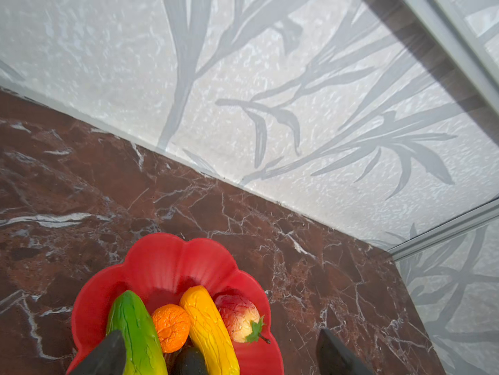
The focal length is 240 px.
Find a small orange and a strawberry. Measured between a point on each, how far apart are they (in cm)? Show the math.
Small orange: at (169, 317), depth ~ 27.4 cm
Strawberry: at (243, 322), depth ~ 29.9 cm
Difference across the image ~ 9.1 cm
Depth difference = 29.9 - 27.4 = 2.5 cm
Straight-line distance = sqrt(difference across the image**2 + depth difference**2) = sqrt(9.1**2 + 2.5**2) = 9.4 cm
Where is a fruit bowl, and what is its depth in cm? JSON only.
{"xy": [167, 264], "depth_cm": 32.4}
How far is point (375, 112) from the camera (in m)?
0.447
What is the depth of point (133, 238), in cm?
34.6
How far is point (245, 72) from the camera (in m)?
0.394
